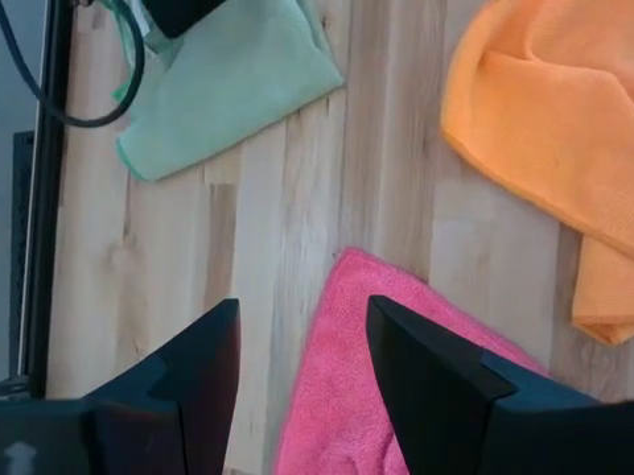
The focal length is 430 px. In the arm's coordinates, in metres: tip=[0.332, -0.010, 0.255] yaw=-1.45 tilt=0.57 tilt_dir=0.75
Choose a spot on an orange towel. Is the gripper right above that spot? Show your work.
Orange towel: at (562, 104)
Going straight down, the gripper lands at: (387, 295)
Error right in the picture ≈ 0.127 m
Error up in the picture ≈ 0.135 m
Picture right, in the arm's axes = (cos(yaw), sin(yaw)) = (cos(-1.45), sin(-1.45)) = (0.121, -0.993)
Picture up, in the arm's axes = (-sin(yaw), cos(yaw)) = (0.993, 0.121)
Move = error right × picture right + error up × picture up = 0.127 × (0.121, -0.993) + 0.135 × (0.993, 0.121) = (0.149, -0.110) m
New position = tip + move = (0.332, -0.010) + (0.149, -0.110) = (0.481, -0.120) m
Length of the move = √(0.149² + (-0.110)²) = 0.185 m
Lined up (within 0.02 m)? 0.185 ≥ 0.02, so no
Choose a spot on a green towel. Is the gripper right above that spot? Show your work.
Green towel: at (247, 66)
Going straight down, the gripper lands at: (387, 295)
Error right in the picture ≈ -0.120 m
Error up in the picture ≈ 0.216 m
Picture right, in the arm's axes = (cos(yaw), sin(yaw)) = (cos(-1.45), sin(-1.45)) = (0.121, -0.993)
Picture up, in the arm's axes = (-sin(yaw), cos(yaw)) = (0.993, 0.121)
Move = error right × picture right + error up × picture up = -0.120 × (0.121, -0.993) + 0.216 × (0.993, 0.121) = (0.200, 0.145) m
New position = tip + move = (0.332, -0.010) + (0.200, 0.145) = (0.532, 0.135) m
Length of the move = √(0.200² + 0.145²) = 0.247 m
Lined up (within 0.02 m)? 0.247 ≥ 0.02, so no
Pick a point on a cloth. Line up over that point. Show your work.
Cloth: at (338, 437)
Going straight down, the gripper lands at: (387, 295)
Error right in the picture ≈ -0.043 m
Error up in the picture ≈ -0.119 m
Picture right, in the arm's axes = (cos(yaw), sin(yaw)) = (cos(-1.45), sin(-1.45)) = (0.121, -0.993)
Picture up, in the arm's axes = (-sin(yaw), cos(yaw)) = (0.993, 0.121)
Move = error right × picture right + error up × picture up = -0.043 × (0.121, -0.993) + (-0.119) × (0.993, 0.121) = (-0.123, 0.028) m
New position = tip + move = (0.332, -0.010) + (-0.123, 0.028) = (0.209, 0.018) m
Length of the move = √((-0.123)² + 0.028²) = 0.126 m
Already lined up (within 0.02 m)? 0.126 ≥ 0.02, so no
